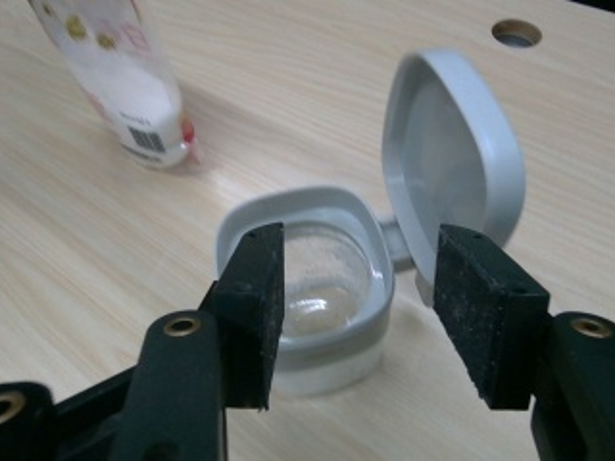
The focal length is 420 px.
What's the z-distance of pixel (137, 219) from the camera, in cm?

32.5 cm or so.

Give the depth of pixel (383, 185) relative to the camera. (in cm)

The depth is 32.4 cm.

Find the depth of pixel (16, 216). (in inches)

Looks like 13.2 in.

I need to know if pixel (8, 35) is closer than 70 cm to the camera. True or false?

true

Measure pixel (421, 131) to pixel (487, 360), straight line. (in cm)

11.0 cm or so.

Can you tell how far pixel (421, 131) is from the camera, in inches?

6.5 in, roughly.

